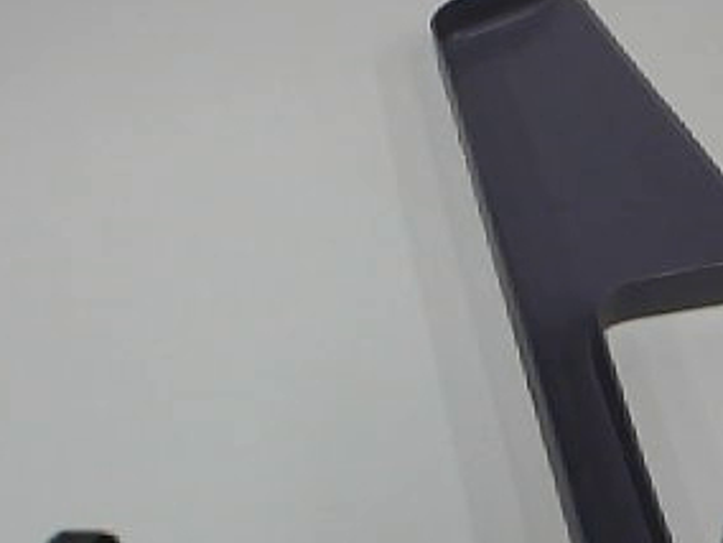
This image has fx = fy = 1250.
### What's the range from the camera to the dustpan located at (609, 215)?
Roughly 49.3 cm.

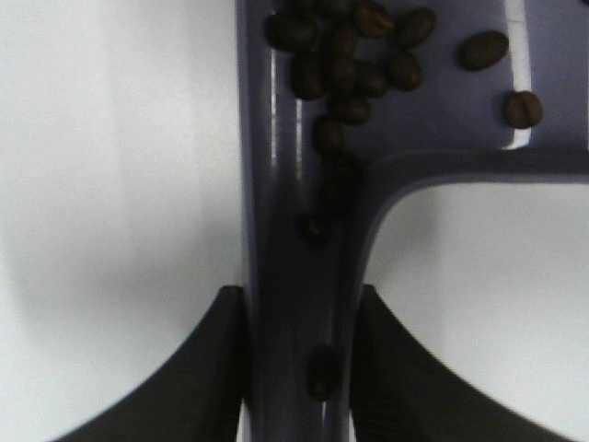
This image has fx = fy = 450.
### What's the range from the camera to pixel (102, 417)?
Roughly 6.6 cm.

